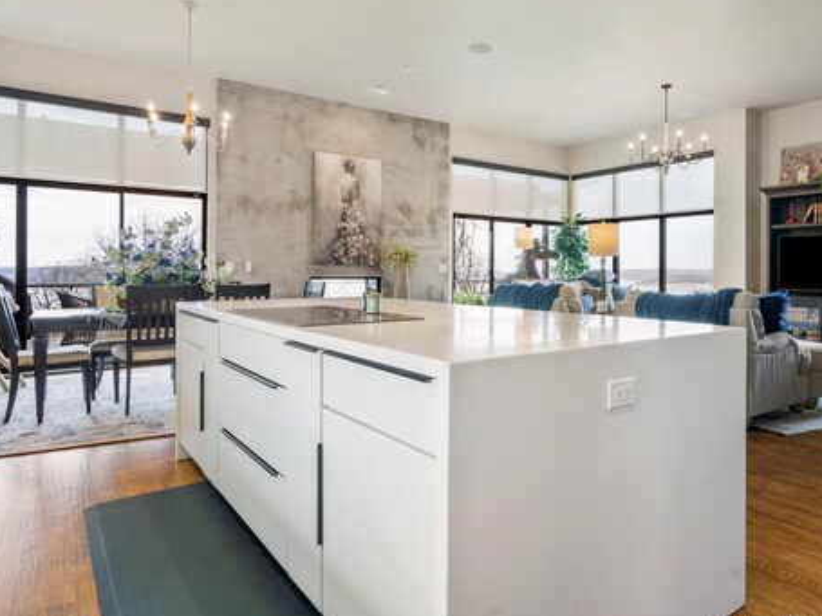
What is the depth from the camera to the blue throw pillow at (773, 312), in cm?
402.0
